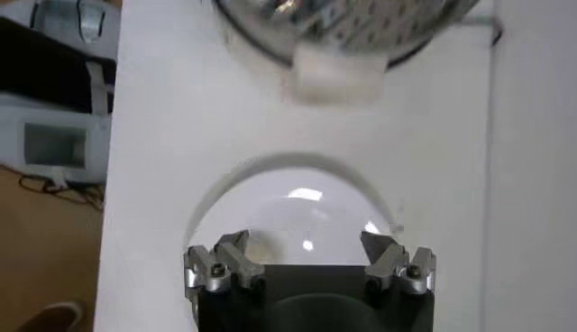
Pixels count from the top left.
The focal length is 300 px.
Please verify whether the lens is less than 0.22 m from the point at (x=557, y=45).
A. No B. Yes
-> A
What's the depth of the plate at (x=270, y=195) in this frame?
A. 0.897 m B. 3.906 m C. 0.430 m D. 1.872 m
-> C
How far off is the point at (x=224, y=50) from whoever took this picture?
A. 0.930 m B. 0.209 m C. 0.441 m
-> C
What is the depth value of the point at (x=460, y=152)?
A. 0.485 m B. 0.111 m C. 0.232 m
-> A
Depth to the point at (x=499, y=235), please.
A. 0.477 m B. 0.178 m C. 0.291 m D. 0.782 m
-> A
